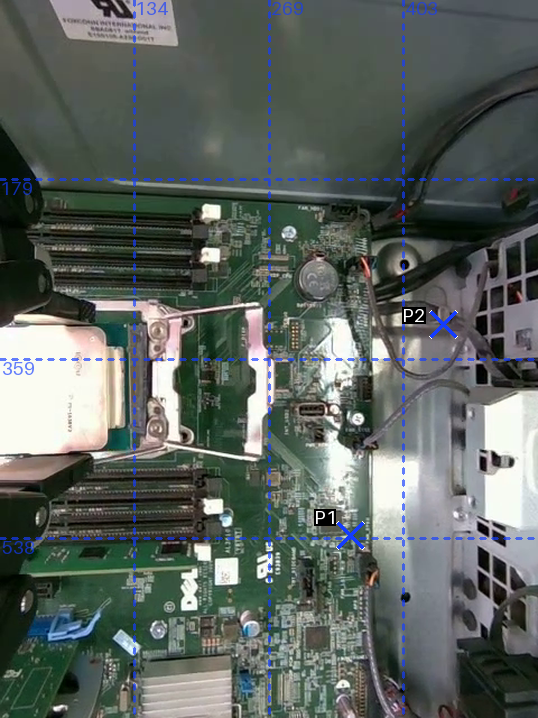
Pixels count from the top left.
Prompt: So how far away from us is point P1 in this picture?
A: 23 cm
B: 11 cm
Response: A

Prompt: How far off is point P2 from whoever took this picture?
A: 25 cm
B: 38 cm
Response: A

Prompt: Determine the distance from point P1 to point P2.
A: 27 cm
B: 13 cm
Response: B

